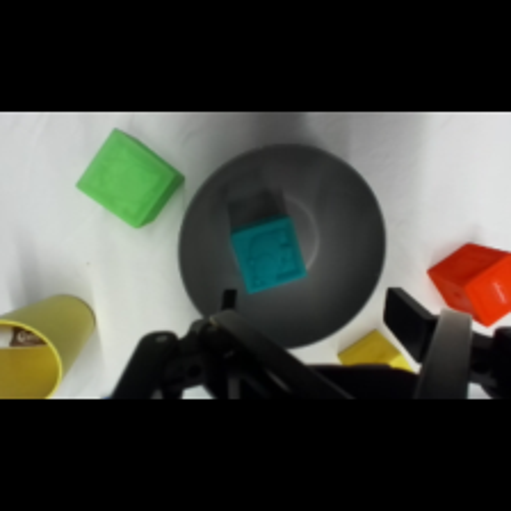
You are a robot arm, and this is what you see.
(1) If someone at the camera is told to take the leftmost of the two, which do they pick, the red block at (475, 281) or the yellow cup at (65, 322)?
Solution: the yellow cup
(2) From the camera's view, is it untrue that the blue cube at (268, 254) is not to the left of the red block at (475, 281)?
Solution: yes
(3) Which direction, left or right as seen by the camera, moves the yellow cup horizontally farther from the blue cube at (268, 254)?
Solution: left
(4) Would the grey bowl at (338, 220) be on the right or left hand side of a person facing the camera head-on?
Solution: left
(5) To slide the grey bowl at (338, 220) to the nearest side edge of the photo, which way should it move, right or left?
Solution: right
